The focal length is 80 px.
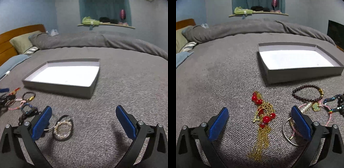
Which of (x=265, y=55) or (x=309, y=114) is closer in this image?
(x=309, y=114)

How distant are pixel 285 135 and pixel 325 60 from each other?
328mm

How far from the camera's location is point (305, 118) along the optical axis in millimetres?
75

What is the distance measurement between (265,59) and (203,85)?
20.2 cm

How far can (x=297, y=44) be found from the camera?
28.7 cm

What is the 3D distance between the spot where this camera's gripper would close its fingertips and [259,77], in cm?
7.6

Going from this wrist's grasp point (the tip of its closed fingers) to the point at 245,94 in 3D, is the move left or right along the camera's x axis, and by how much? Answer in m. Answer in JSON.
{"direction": "left", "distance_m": 0.028}

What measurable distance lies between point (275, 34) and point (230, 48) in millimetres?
378

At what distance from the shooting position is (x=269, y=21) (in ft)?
1.98

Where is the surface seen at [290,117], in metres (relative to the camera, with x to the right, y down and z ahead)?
(0.047, 0.051, 0.108)

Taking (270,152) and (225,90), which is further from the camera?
(225,90)

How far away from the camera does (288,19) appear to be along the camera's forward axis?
5.320ft

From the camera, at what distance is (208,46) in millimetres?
452

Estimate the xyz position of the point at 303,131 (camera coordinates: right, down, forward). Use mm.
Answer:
(48, 51, 66)

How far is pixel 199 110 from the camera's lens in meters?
0.12

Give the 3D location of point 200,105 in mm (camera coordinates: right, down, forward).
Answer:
(-128, 45, 132)

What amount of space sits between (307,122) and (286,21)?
1.43 metres

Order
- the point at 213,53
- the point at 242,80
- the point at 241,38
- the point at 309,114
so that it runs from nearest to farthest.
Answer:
the point at 309,114, the point at 242,80, the point at 213,53, the point at 241,38

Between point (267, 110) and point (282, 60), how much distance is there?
0.17 meters

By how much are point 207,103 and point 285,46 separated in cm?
32.6

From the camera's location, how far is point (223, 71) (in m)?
0.21

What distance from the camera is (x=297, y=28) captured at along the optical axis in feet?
1.88

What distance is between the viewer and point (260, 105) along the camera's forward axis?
0.12m

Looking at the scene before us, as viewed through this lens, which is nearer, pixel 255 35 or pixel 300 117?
pixel 300 117

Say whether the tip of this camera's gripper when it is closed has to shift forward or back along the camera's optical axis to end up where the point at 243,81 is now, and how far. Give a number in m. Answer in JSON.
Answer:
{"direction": "forward", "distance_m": 0.047}

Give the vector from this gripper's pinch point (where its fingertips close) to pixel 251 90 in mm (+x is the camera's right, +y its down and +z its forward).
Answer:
(-16, -24, 28)

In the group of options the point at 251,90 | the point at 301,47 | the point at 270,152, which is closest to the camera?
the point at 270,152
